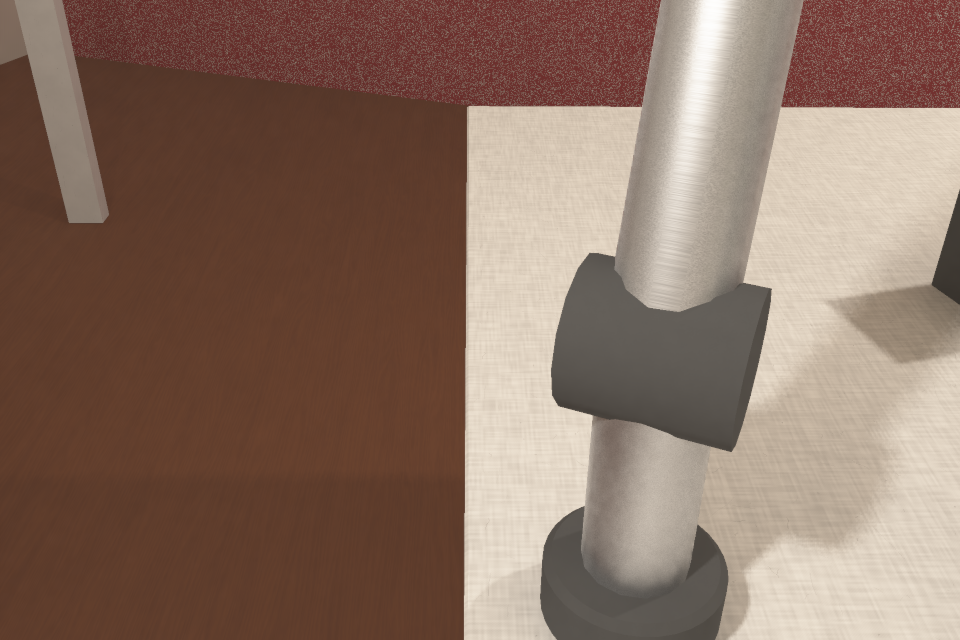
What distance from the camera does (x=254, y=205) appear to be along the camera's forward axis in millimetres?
2485

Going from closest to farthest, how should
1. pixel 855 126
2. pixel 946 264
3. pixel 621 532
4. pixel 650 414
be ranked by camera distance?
1. pixel 650 414
2. pixel 621 532
3. pixel 946 264
4. pixel 855 126

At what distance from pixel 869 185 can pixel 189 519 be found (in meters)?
1.110

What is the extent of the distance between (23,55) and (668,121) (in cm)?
385.5

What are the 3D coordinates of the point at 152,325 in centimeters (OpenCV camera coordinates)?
(-68.6, 1.2, 197.8)

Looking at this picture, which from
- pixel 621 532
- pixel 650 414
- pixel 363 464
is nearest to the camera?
pixel 650 414

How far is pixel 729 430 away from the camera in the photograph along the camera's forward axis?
1.151ft

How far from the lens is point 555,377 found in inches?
14.61

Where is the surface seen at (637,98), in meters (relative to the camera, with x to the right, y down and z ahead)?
(0.494, -0.694, 2.961)

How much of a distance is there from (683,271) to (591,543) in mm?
144

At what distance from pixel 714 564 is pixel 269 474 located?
124.0cm

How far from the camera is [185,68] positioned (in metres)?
3.478

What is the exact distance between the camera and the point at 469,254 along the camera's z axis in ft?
2.549

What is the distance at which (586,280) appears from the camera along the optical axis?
36.8 cm

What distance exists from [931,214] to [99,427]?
1400 millimetres

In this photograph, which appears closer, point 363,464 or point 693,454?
point 693,454

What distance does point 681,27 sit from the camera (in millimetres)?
337

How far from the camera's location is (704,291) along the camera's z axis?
0.352 metres

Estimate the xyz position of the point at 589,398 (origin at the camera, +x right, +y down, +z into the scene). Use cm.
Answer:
(4.3, 3.1, 37.1)

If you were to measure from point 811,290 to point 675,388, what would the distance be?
0.424 metres

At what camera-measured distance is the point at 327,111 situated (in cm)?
310.8

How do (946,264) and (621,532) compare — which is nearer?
(621,532)

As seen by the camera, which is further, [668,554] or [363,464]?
[363,464]
